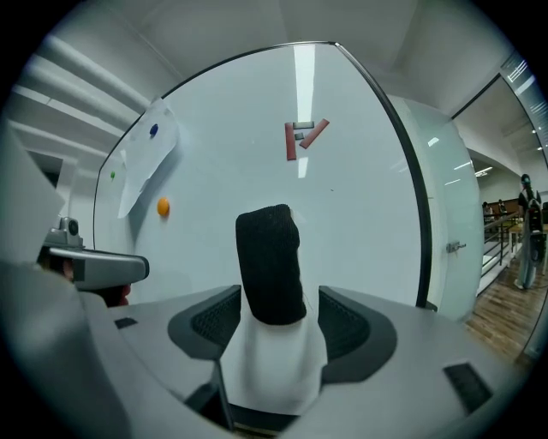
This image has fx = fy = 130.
Prompt: How long would a straight line from the point at (330,133) to the eraser near (271,267) be (inches)? Roughly is fine. Leave out the unit.
Response: 6

Prompt: Estimate the real-world distance between the point at (324,243) and the point at (310,132). In inches, please. Roughly is fine. Leave out the unit.
Response: 5

Prompt: How much distance separates the camera from the point at (310,132) (inches)? Roughly is fine. Leave out the unit.
Response: 6

Prompt: How long would a straight line from the point at (340,141) to the point at (262,123) be (inches)? Roughly is fine. Leave out the unit.
Response: 4

